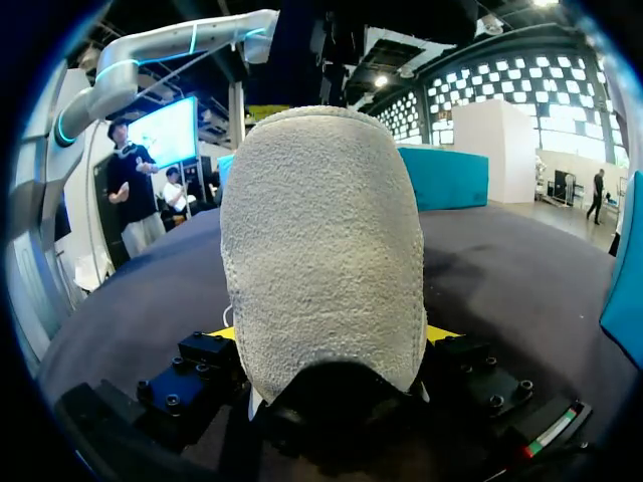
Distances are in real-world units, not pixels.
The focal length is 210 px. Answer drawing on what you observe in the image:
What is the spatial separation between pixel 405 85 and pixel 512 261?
725.6cm

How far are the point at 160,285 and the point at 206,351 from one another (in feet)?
0.783

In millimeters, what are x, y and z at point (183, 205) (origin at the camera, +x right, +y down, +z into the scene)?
(-2326, -634, 2584)

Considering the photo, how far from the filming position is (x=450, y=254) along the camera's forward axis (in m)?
0.234

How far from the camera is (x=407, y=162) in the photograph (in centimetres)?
37.9

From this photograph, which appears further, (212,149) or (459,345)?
(212,149)

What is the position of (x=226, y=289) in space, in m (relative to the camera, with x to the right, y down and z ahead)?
(-0.116, 0.046, 0.201)

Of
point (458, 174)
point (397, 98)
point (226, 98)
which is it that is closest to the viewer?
point (458, 174)

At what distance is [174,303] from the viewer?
6.86 inches

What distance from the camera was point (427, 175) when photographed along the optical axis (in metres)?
0.400

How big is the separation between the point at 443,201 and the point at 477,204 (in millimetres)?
136

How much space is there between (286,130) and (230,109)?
256.77 inches

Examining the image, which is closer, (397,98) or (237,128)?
(237,128)

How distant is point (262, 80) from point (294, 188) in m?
6.694

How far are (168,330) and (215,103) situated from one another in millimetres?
6805

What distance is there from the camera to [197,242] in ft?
1.228

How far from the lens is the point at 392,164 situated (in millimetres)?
61

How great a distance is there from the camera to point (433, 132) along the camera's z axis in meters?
5.033

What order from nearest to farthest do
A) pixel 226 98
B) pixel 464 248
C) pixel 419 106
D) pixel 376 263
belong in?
pixel 376 263, pixel 464 248, pixel 226 98, pixel 419 106

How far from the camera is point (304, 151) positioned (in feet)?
0.180

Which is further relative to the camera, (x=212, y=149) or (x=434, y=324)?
(x=212, y=149)

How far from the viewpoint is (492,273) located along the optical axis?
0.181m

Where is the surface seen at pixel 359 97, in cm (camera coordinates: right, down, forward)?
(78.4, -491.5, 569.9)
